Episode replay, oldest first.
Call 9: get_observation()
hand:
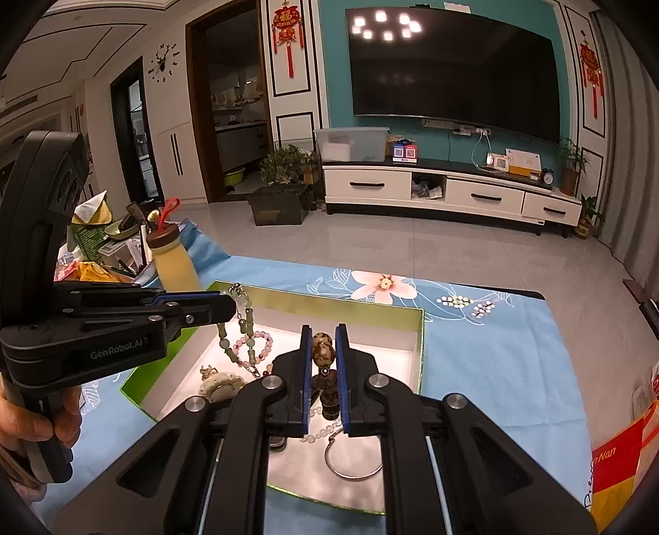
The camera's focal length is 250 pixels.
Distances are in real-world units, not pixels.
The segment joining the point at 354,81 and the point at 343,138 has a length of fifty centimetres.
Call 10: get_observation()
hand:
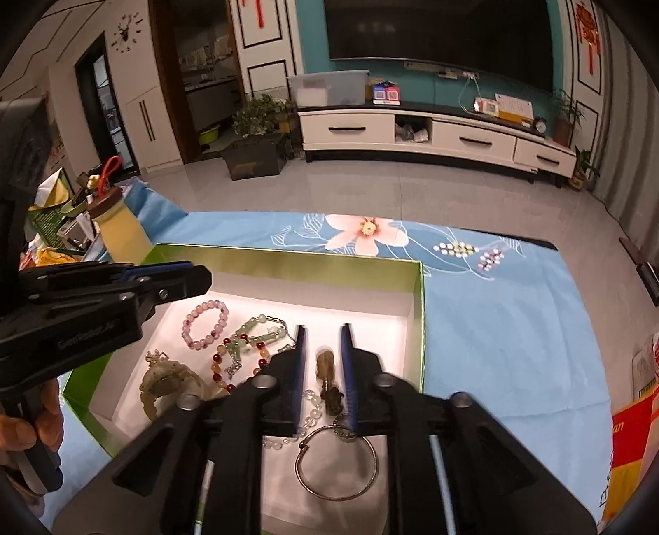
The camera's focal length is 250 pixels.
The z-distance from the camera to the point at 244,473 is four centimetres.
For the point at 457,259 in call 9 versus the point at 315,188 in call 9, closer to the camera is the point at 457,259 in call 9.
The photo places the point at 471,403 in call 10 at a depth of six centimetres.
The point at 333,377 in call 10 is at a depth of nineteen centimetres.
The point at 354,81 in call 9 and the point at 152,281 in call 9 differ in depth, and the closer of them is the point at 152,281 in call 9.
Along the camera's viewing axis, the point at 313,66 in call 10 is one hundred thirty-eight centimetres out.
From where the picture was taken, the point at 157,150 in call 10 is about two hundred nine centimetres away.
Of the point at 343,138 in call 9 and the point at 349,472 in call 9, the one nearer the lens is the point at 349,472 in call 9.
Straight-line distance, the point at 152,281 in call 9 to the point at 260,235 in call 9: one hundred thirty-three centimetres.
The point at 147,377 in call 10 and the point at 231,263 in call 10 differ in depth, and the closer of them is the point at 147,377 in call 10.
